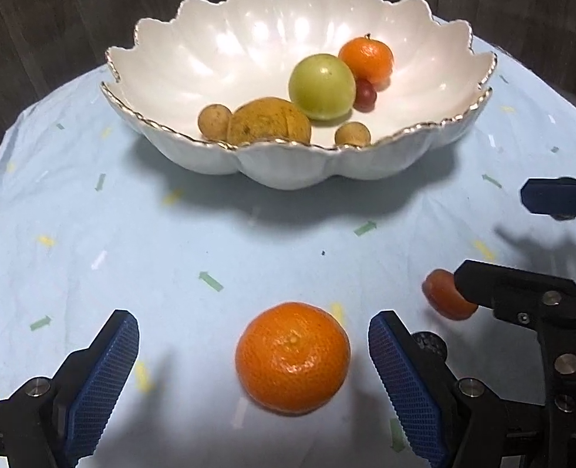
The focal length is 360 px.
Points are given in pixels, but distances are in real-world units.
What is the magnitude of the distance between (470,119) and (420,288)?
96mm

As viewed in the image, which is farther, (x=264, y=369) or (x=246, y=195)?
(x=246, y=195)

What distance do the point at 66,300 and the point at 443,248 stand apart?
8.36 inches

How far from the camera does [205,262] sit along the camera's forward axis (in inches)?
7.47

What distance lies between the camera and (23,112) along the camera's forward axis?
0.303 m

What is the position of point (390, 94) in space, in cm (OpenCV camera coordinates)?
(8.6, -11.3, 27.2)

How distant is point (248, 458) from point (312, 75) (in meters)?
0.221

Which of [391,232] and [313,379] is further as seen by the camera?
[391,232]

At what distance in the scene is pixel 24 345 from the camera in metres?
0.153

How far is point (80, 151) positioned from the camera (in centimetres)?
25.4

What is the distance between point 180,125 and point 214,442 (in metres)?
0.205

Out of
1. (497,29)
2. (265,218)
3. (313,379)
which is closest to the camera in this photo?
(313,379)

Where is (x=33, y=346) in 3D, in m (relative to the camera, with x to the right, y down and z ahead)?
(-0.136, 0.064, 0.154)

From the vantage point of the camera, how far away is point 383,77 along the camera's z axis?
0.263 m

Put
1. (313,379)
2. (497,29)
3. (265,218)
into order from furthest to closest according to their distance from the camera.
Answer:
(497,29)
(265,218)
(313,379)

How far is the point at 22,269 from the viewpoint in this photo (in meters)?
0.184

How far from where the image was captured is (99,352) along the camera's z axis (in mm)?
84

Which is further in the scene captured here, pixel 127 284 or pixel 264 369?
pixel 127 284

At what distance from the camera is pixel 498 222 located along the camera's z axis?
196mm

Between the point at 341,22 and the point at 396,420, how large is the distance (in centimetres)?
33.7

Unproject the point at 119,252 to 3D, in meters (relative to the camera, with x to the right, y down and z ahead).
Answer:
(-0.097, 0.012, 0.193)

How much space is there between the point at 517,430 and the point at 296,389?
7.9 cm

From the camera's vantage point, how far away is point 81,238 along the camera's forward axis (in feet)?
0.654
